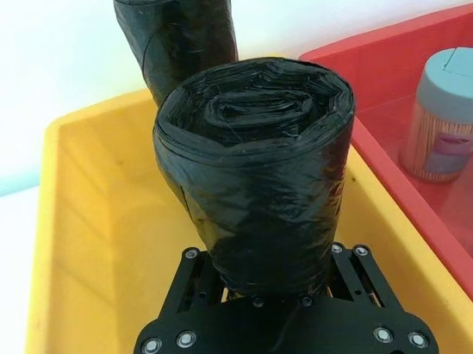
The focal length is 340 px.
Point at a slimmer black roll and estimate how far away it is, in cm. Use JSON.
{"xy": [174, 29], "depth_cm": 13.2}
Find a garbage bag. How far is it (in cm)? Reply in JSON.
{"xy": [257, 168], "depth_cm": 7.7}
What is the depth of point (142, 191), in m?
0.28
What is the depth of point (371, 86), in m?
0.29
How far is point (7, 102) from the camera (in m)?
0.25
